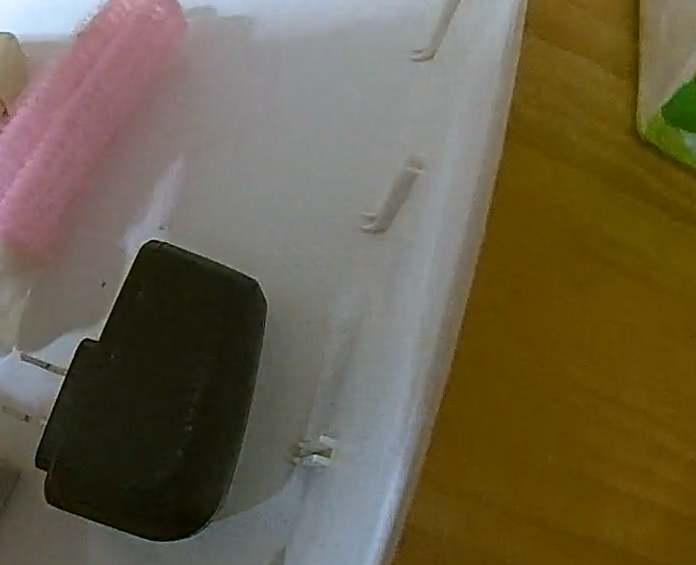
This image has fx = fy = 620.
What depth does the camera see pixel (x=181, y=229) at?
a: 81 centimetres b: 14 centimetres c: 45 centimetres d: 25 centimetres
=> b: 14 centimetres
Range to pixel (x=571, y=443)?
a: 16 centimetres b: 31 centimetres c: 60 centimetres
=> a: 16 centimetres
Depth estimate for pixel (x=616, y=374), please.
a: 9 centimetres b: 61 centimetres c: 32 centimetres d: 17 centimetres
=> d: 17 centimetres
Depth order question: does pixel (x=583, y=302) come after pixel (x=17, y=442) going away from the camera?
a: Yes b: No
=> a: Yes
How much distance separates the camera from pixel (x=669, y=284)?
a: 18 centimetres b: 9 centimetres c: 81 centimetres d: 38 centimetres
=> a: 18 centimetres
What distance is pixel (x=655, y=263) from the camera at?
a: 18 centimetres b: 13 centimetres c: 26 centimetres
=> a: 18 centimetres
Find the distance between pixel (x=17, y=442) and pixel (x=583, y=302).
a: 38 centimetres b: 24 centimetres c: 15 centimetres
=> c: 15 centimetres
